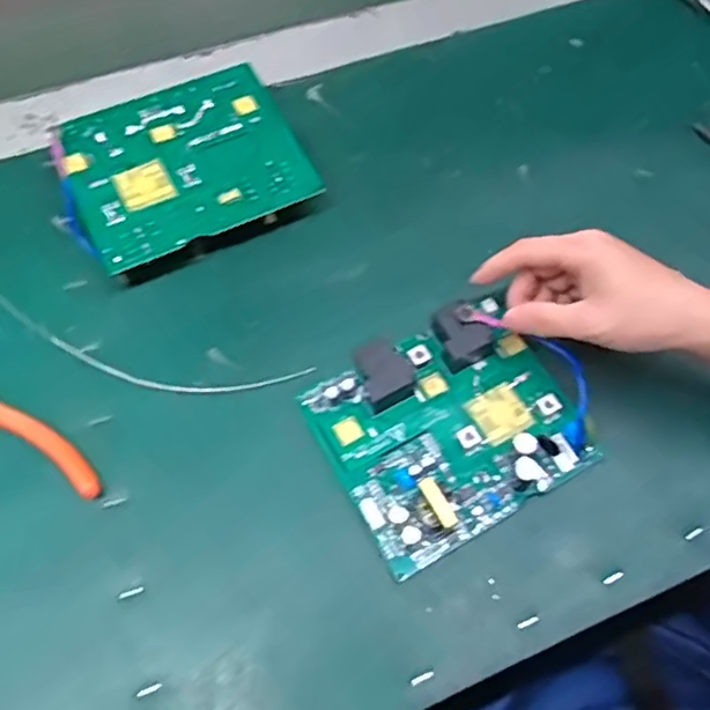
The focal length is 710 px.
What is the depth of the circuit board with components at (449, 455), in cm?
37.7
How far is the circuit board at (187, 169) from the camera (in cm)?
43.7
